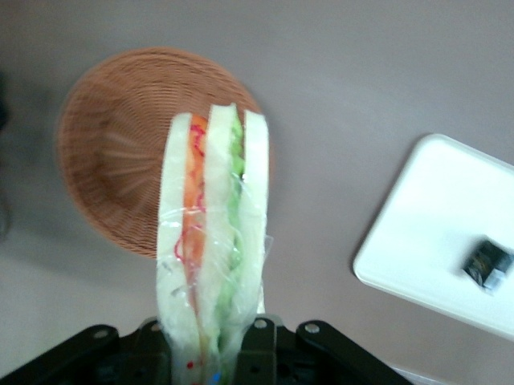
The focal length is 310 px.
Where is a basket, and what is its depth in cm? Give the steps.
Location: (120, 144)
Edge pixels: (84, 213), (198, 56)
Size in the image = sqrt((198 - 84)^2 + (213 - 56)^2) = 194 px
Physical size ≈ 27.2 cm
Depth = focal length * physical size / size in the image = 310 * 27.2 / 194 = 43.5 cm
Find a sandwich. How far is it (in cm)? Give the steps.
Location: (212, 241)
Edge pixels: (157, 241), (264, 247)
Size in the image = sqrt((264 - 157)^2 + (247 - 241)^2) = 107 px
Physical size ≈ 3.7 cm
Depth = focal length * physical size / size in the image = 310 * 3.7 / 107 = 10.7 cm
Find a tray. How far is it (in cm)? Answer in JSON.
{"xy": [425, 233], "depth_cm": 51.7}
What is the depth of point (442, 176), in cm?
48.9
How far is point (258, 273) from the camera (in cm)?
10.8
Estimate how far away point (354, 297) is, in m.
0.553
